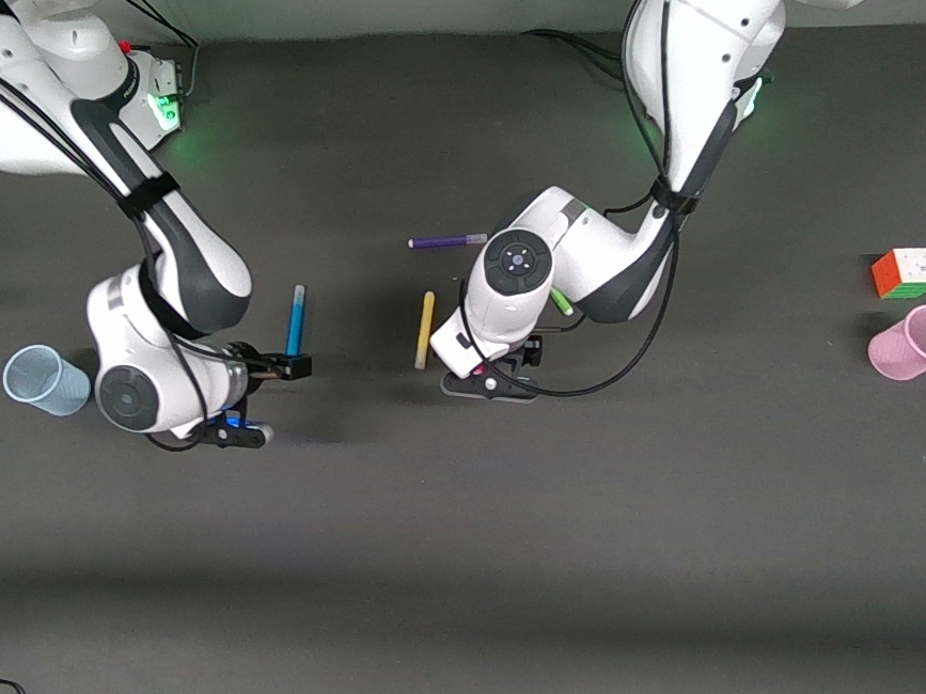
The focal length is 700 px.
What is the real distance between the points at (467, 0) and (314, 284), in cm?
60.5
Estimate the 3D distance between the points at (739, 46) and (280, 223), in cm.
77.9
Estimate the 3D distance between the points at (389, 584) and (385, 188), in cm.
65.5
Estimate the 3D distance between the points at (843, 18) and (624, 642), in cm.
119.6
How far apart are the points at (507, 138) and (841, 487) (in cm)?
76.6
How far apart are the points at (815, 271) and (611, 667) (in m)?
0.705
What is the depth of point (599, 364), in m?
1.095
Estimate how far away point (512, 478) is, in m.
1.039
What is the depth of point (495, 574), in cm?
99.2
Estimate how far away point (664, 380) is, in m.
1.078
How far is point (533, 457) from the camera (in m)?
1.050
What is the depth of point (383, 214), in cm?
120.5
